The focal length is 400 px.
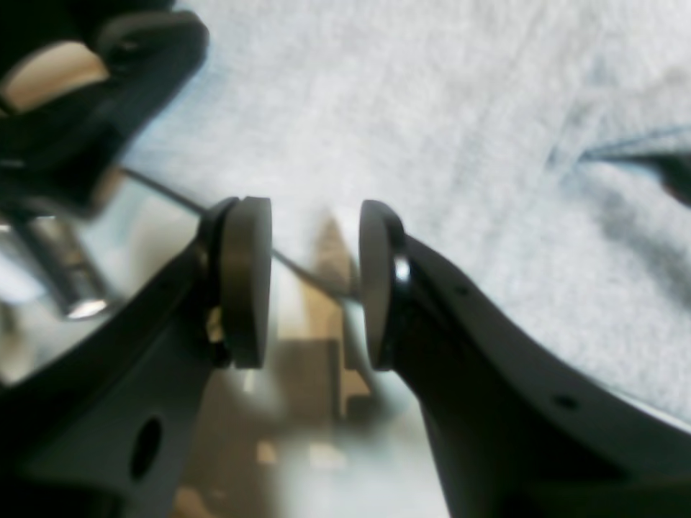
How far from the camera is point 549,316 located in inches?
5.49

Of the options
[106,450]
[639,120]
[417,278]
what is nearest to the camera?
[106,450]

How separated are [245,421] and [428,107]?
0.469 ft

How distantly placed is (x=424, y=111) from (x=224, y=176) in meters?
0.083

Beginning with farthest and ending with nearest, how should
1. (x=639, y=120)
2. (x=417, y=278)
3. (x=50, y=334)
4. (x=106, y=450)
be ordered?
(x=50, y=334) → (x=639, y=120) → (x=417, y=278) → (x=106, y=450)

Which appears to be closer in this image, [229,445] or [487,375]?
[487,375]

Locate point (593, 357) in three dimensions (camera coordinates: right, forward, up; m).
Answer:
(0.080, 0.136, -0.032)

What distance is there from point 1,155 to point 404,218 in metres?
0.138

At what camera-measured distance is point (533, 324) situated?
14.0 centimetres

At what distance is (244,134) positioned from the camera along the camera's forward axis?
6.44 inches

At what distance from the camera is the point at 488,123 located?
146mm

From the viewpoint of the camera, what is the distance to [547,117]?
0.465 feet

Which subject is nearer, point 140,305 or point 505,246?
point 140,305

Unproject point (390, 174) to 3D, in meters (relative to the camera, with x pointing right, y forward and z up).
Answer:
(0.016, 0.150, 0.032)

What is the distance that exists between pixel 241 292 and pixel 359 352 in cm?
7.9

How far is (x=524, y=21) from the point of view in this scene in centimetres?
14.7

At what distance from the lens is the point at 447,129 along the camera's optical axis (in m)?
0.148

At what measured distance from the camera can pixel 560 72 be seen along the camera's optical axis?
142 millimetres

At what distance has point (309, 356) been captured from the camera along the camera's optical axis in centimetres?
15.7

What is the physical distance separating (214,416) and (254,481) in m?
0.030

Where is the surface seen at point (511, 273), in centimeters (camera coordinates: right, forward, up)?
(5.7, 14.3, -0.5)
